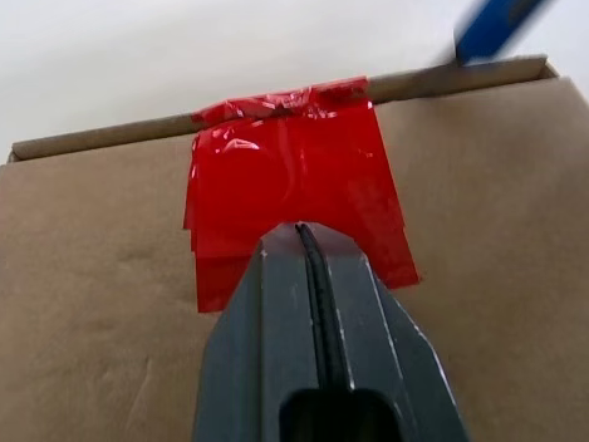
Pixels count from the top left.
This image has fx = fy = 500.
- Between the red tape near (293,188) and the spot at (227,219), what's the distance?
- ~16 mm.
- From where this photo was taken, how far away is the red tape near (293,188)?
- ~109 mm.
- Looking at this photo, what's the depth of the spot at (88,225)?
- ~121 mm.
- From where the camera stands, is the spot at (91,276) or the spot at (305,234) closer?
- The spot at (305,234).
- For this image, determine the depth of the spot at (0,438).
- ~94 mm.
